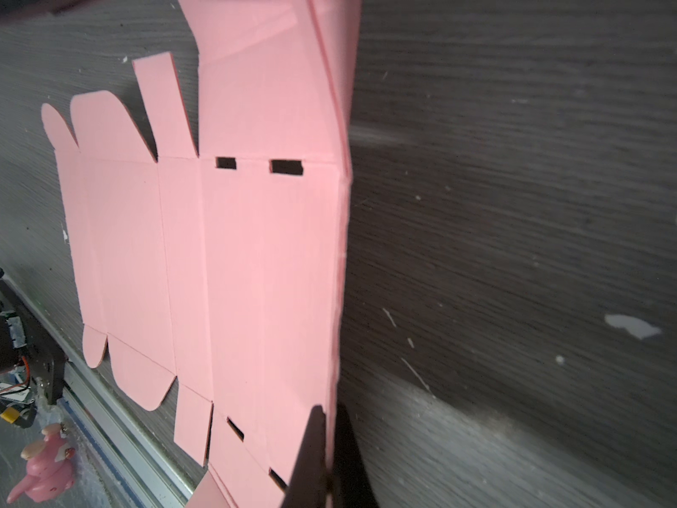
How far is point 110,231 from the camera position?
21.0 cm

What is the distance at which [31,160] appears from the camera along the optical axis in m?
0.297

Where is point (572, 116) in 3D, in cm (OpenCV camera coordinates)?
(7.7, -4.2, 9.6)

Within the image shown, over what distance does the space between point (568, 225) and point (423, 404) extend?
8.5 cm

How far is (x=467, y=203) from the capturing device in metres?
0.112

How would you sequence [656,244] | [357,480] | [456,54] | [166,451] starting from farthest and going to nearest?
[166,451], [456,54], [656,244], [357,480]

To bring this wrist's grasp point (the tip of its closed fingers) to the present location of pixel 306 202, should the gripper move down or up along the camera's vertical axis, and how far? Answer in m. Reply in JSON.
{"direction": "up", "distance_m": 0.069}

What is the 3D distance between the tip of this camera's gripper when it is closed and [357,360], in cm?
4.6

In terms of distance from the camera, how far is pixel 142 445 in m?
0.234

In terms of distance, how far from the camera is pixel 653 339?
9.2cm

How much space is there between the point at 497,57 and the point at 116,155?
0.751 feet

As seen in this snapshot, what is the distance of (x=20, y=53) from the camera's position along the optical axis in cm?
28.9

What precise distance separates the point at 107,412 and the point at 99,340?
0.218 ft

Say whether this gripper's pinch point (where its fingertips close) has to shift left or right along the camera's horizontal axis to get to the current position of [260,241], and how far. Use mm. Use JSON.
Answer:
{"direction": "left", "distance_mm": 29}

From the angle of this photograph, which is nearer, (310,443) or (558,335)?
(310,443)

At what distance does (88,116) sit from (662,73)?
313 millimetres

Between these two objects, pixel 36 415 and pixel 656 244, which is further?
pixel 36 415

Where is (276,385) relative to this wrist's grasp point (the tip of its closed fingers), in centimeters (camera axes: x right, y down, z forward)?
(-2.4, 0.5, 3.6)

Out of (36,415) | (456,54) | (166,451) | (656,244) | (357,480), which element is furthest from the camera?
(36,415)

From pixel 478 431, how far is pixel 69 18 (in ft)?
1.314

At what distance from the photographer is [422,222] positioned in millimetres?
120

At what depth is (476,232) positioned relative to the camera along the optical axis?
11.1cm

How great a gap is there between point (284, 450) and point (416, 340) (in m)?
0.079

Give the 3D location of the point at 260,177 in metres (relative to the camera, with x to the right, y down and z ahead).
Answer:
(-0.032, -0.029, 0.113)

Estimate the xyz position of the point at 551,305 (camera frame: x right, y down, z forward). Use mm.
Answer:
(74, 17, 102)

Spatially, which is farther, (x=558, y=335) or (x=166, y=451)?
(x=166, y=451)

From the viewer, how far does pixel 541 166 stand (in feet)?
0.331
